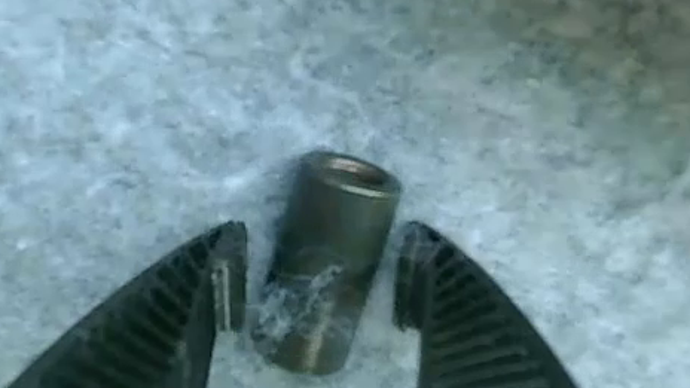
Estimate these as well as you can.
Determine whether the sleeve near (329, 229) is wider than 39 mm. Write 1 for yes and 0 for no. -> 0
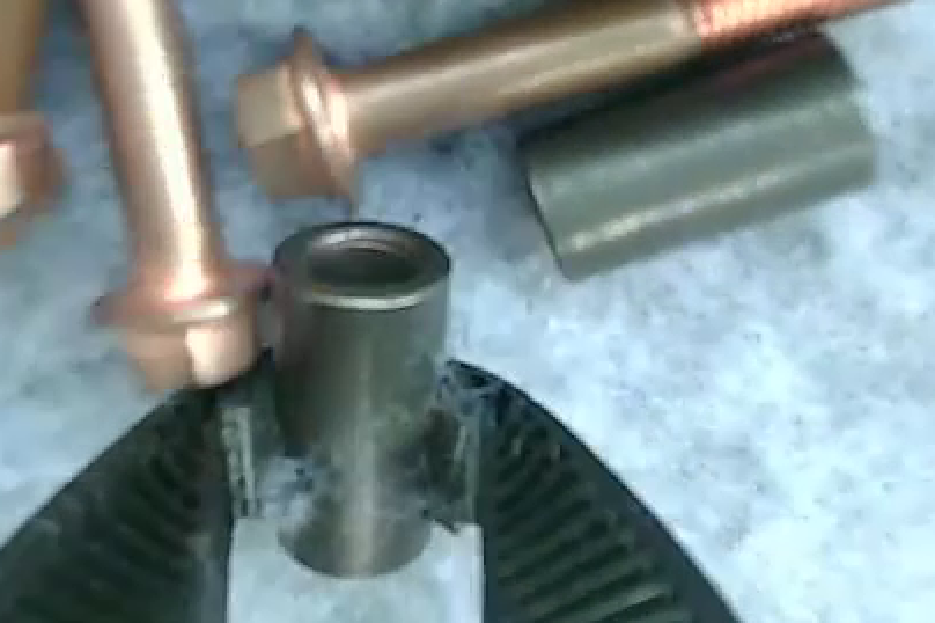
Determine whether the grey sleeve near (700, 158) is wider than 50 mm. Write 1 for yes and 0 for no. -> 0
